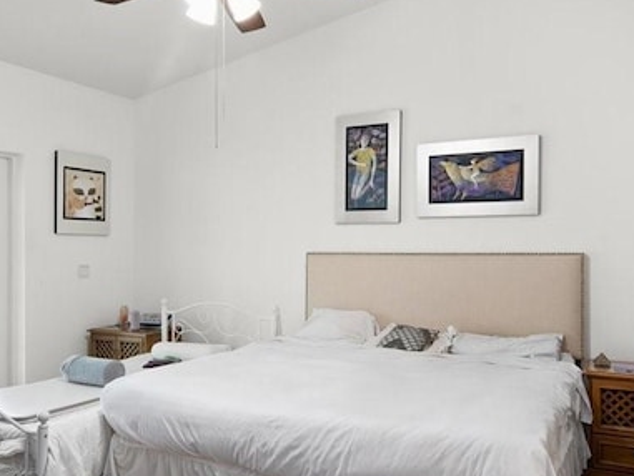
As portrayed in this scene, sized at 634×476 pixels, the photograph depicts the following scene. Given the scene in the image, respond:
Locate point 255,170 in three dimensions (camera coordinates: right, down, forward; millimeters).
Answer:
(-536, -578, 5469)

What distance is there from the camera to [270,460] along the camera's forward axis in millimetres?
2472

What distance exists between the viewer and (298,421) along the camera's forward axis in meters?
2.48

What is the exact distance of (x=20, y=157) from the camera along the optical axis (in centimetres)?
509

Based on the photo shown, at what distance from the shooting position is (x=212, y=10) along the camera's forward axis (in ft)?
9.54

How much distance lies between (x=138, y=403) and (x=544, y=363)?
2.27 meters

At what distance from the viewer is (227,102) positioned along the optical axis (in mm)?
5628

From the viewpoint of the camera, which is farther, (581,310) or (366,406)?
(581,310)

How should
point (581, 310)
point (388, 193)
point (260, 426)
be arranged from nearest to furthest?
point (260, 426) < point (581, 310) < point (388, 193)

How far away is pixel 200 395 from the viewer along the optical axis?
2814 mm

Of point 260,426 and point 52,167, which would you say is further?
point 52,167

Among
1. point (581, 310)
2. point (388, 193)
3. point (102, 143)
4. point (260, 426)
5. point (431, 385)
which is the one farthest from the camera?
point (102, 143)

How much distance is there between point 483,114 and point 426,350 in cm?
176

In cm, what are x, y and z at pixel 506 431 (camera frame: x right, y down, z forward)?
(68, 70, 220)

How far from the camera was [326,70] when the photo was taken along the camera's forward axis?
17.1 feet

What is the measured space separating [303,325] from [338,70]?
209 cm

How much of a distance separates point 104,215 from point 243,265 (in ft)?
4.69

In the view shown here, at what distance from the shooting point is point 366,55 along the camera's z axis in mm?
5042

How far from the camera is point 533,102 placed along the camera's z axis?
442cm

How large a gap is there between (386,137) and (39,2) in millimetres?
2589

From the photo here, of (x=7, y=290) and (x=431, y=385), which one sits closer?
(x=431, y=385)

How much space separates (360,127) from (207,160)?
153cm

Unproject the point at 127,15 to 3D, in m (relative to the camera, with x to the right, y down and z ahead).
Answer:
(-1.36, -1.59, 4.59)
